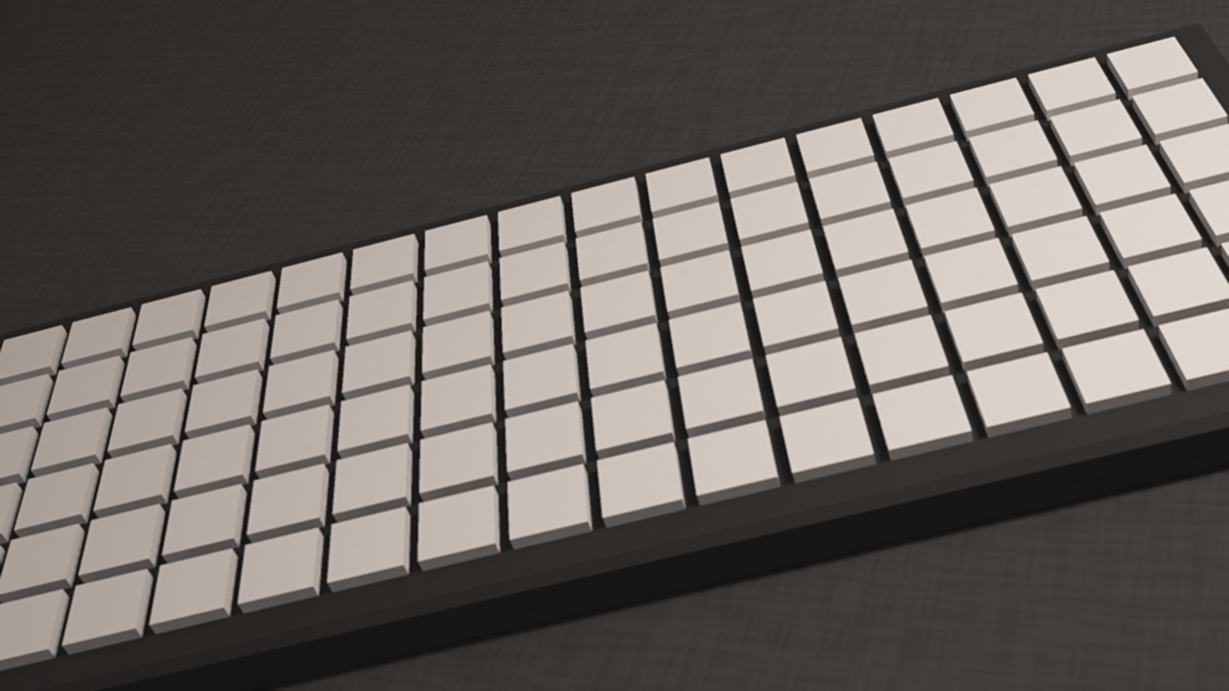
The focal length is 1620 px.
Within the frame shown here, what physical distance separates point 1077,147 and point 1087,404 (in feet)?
0.266

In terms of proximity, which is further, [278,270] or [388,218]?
[388,218]

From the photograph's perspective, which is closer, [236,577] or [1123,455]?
[1123,455]

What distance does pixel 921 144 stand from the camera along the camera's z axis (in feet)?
1.252

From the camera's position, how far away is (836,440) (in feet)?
1.041

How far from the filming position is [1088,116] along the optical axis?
37.2 centimetres

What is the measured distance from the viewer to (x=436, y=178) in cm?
45.5

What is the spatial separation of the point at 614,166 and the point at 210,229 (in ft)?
0.394

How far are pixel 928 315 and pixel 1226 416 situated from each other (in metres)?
0.065

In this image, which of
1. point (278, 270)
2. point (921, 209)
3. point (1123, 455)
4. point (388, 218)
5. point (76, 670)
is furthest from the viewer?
point (388, 218)

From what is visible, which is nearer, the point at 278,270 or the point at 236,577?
the point at 236,577

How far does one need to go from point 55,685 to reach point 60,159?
0.787 ft

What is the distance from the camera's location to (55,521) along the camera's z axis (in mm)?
360

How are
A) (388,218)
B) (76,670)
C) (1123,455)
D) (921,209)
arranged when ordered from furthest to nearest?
(388,218) → (921,209) → (76,670) → (1123,455)

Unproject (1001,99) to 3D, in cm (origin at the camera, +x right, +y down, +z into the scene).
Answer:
(9.2, -5.8, 38.6)

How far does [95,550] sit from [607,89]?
0.199 meters

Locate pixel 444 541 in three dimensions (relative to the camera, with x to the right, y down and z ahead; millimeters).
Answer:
(-34, 39, 324)

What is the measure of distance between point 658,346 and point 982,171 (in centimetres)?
8.6

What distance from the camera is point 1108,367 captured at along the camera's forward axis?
0.313m

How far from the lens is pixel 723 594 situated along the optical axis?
1.044ft

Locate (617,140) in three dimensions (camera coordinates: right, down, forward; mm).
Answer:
(1, -56, 446)

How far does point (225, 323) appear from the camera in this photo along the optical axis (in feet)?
1.314

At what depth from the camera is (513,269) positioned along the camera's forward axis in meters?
0.386
